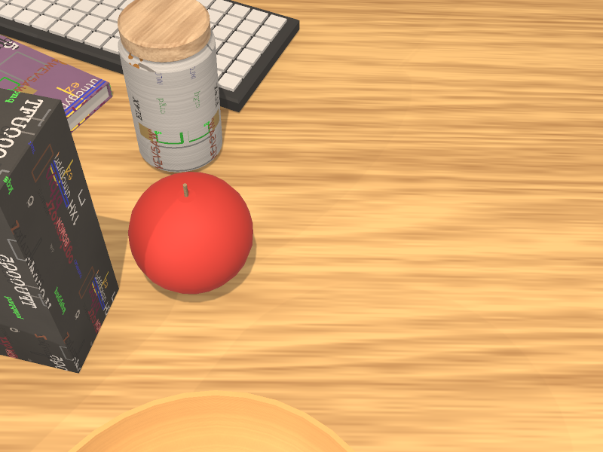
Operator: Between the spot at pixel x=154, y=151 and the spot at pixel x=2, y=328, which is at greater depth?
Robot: The spot at pixel x=154, y=151.
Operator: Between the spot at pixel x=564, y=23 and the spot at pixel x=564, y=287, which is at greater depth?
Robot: The spot at pixel x=564, y=23.
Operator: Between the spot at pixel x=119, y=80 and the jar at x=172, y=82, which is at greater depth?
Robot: The spot at pixel x=119, y=80.
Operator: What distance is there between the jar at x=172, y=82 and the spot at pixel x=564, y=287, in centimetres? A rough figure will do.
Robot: 31 cm.
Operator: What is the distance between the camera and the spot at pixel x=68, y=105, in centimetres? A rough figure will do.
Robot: 57 cm.
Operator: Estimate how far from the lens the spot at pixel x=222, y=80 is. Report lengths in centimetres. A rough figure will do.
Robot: 59 cm.
